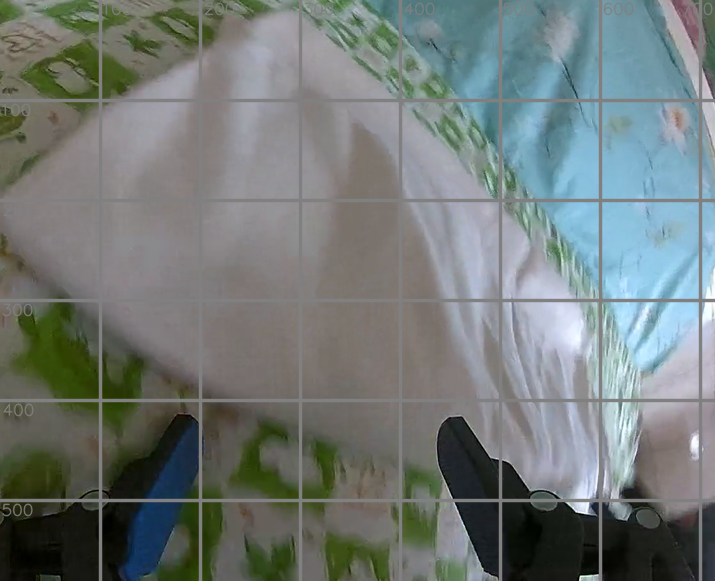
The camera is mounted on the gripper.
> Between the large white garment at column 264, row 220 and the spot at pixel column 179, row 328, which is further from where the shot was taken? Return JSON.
{"result": "large white garment at column 264, row 220"}
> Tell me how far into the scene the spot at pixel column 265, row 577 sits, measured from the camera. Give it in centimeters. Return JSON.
{"result_cm": 10}
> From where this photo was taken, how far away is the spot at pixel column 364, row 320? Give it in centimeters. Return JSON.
{"result_cm": 17}
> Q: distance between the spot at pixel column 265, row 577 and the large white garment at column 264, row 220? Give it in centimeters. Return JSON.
{"result_cm": 13}
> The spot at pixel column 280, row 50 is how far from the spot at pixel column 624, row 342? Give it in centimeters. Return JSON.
{"result_cm": 85}
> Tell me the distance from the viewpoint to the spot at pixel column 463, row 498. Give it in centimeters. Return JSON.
{"result_cm": 9}
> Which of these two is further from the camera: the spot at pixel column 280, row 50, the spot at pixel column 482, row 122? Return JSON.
{"result": "spot at pixel column 482, row 122"}
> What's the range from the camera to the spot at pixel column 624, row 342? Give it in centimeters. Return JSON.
{"result_cm": 72}
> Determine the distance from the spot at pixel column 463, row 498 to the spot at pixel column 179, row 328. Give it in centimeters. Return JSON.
{"result_cm": 10}
